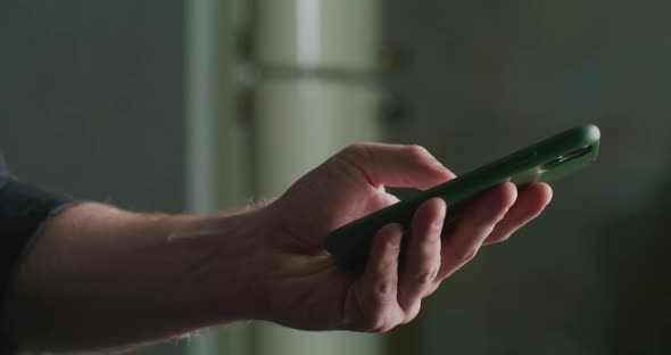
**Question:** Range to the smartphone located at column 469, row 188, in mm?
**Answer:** I'd say 597 mm.

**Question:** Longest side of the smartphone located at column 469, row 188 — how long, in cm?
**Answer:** Roughly 14.7 cm at its longest.

